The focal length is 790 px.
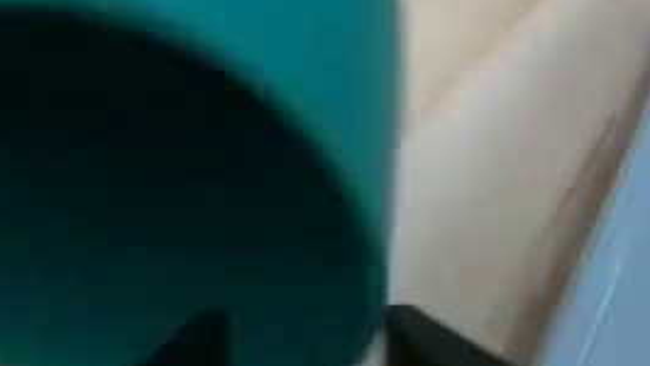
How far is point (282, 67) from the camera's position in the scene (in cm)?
8.8

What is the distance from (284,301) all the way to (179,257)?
0.02m

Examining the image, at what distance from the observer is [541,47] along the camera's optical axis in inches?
10.99

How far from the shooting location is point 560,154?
249 mm

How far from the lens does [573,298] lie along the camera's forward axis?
18.8 cm

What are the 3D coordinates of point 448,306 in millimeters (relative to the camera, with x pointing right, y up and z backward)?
(29, -29, -192)

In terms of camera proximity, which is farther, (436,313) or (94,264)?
(436,313)

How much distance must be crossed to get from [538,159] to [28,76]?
0.517 feet

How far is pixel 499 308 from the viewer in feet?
0.66

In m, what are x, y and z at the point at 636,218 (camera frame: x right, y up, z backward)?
(0.091, -0.011, -0.246)

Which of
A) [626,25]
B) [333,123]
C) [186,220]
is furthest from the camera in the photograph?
[626,25]

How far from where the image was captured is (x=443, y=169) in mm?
218

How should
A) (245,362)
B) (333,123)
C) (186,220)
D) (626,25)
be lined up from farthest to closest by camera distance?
(626,25) → (186,220) → (245,362) → (333,123)

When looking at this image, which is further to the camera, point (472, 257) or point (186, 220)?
point (472, 257)

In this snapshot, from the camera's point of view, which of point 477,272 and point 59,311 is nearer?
point 59,311

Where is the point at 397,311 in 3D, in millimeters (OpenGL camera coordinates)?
(9, -17, -107)

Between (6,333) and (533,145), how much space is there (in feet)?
0.56

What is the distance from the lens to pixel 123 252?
0.458 ft

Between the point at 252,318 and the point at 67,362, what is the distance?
1.26 inches

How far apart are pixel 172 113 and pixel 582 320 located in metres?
0.10

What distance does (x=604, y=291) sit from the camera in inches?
8.65

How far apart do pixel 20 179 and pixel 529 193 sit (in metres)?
0.15

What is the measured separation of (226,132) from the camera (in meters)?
0.15
